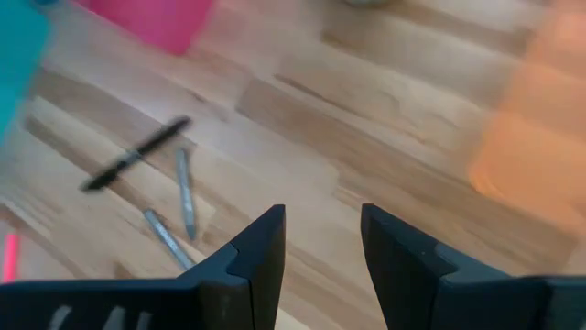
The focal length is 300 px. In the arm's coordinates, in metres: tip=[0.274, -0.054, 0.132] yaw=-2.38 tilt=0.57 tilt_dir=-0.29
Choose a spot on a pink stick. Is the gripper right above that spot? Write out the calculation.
Pink stick: pixel (11, 248)
Where the gripper would land: (365, 210)
Error right in the picture ≈ -0.396 m
Error up in the picture ≈ -0.045 m
Picture right, in the arm's axes = (cos(yaw), sin(yaw)) = (cos(-2.38), sin(-2.38)) = (-0.724, -0.690)
Picture up, in the arm's axes = (-sin(yaw), cos(yaw)) = (0.690, -0.724)
Move = error right · picture right + error up · picture up = -0.396 · (-0.724, -0.690) + (-0.045) · (0.690, -0.724) = (0.256, 0.306) m
Target = tip + move = (0.274, -0.054) + (0.256, 0.306) = (0.530, 0.252) m
Distance to move = √(0.256² + 0.306²) = 0.399 m
Lined up (within 0.02 m)? 0.399 ≥ 0.02, so no
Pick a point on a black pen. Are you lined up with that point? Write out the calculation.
Black pen: pixel (104, 178)
Where the gripper would land: (365, 210)
Error right in the picture ≈ -0.267 m
Error up in the picture ≈ 0.033 m
Picture right, in the arm's axes = (cos(yaw), sin(yaw)) = (cos(-2.38), sin(-2.38)) = (-0.724, -0.690)
Picture up, in the arm's axes = (-sin(yaw), cos(yaw)) = (0.690, -0.724)
Move = error right · picture right + error up · picture up = -0.267 · (-0.724, -0.690) + 0.033 · (0.690, -0.724) = (0.216, 0.160) m
Target = tip + move = (0.274, -0.054) + (0.216, 0.160) = (0.490, 0.106) m
Distance to move = √(0.216² + 0.160²) = 0.269 m
Lined up (within 0.02 m)? 0.269 ≥ 0.02, so no
